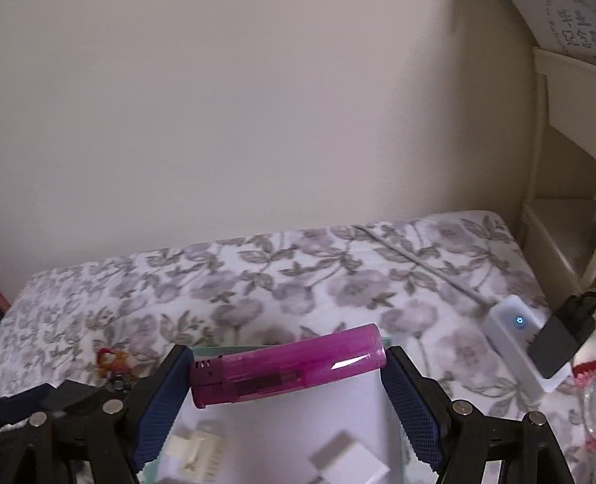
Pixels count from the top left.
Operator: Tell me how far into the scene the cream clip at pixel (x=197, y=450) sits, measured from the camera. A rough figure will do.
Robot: approx. 198 mm
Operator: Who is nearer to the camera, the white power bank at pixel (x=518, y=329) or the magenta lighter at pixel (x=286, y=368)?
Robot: the magenta lighter
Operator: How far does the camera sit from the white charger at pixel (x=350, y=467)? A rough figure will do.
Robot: approx. 171 mm
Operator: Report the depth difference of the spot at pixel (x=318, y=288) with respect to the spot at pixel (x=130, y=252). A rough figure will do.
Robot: approx. -211 mm
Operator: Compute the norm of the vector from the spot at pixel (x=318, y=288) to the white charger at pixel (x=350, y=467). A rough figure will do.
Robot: approx. 227 mm
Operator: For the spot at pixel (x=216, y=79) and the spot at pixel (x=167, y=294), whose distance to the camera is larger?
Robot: the spot at pixel (x=167, y=294)
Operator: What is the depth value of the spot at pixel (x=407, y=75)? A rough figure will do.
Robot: approx. 333 mm
